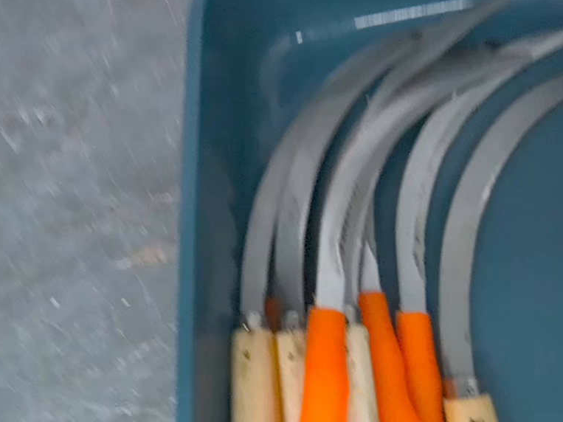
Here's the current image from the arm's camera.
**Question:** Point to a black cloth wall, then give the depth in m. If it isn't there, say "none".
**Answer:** none

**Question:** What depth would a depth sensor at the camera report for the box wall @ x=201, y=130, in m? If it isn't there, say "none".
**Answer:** 0.222

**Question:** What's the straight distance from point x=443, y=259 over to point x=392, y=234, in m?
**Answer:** 0.029

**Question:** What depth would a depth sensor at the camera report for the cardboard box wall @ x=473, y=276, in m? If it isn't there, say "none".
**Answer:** none

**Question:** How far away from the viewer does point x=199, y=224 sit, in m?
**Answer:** 0.210

